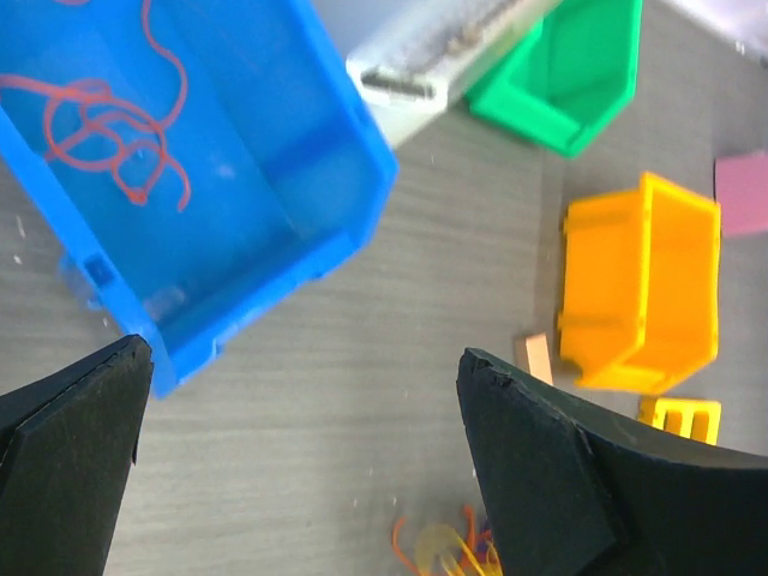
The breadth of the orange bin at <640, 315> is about 0.133 m.
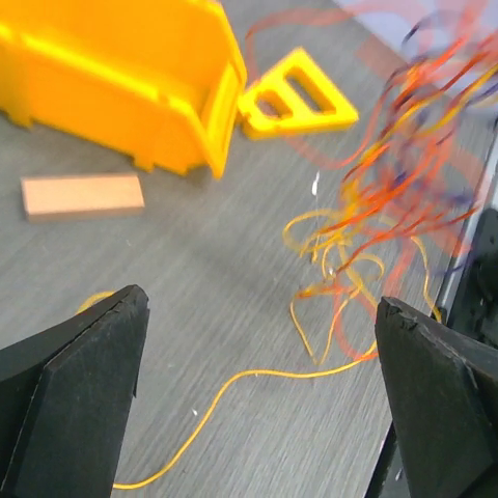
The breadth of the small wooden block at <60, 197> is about 0.029 m.
